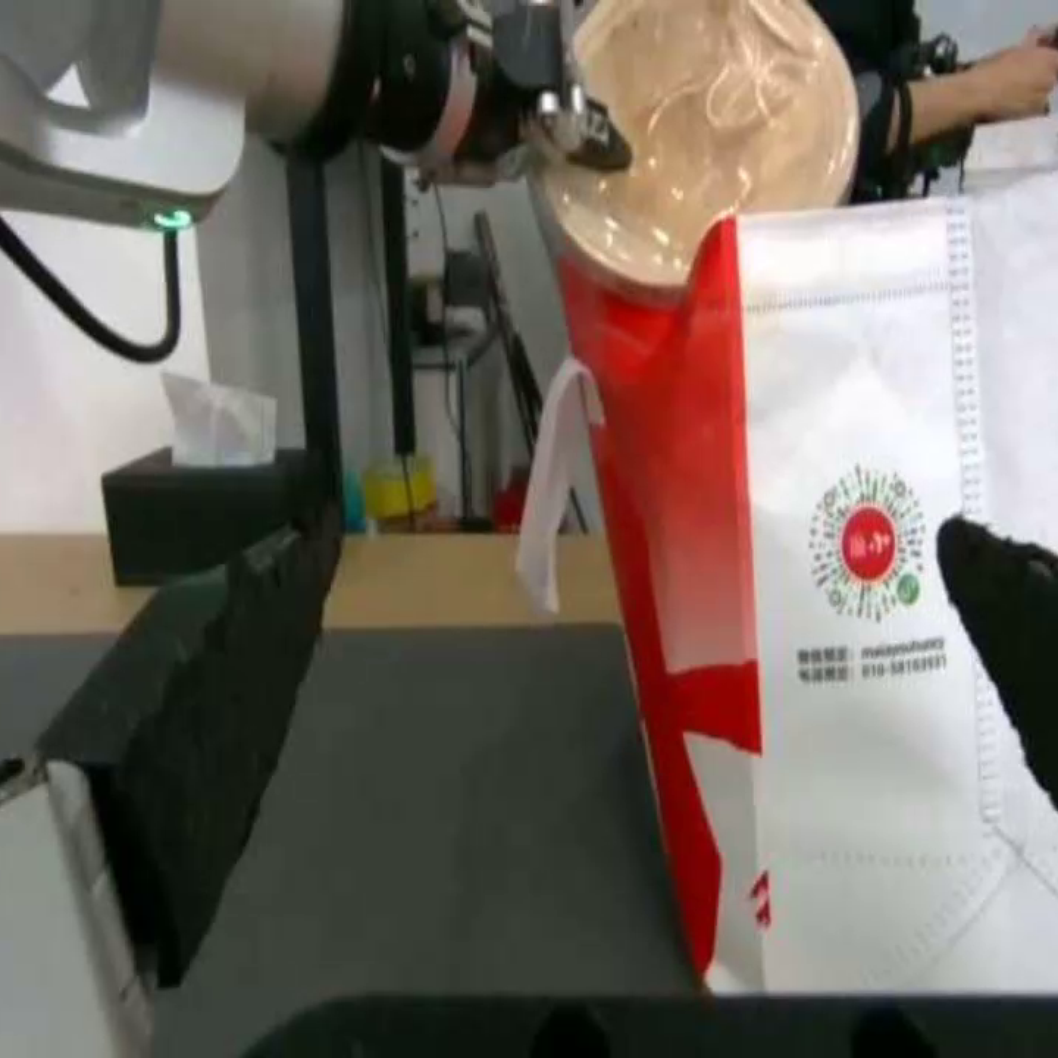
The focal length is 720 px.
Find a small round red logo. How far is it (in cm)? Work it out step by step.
Position in the image: (869, 534)
Opposite edges: (841, 545), (897, 545)
Apparent size = 897 - 841 = 56 px
Physical size ~ 2.2 cm
Depth = focal length * physical size / apparent size = 720 * 2.2 / 56 = 28.3 cm
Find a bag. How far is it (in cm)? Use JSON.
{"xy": [1016, 357], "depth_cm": 27.7}
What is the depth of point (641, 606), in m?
0.342
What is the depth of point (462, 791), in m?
0.503
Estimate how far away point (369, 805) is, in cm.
49.0
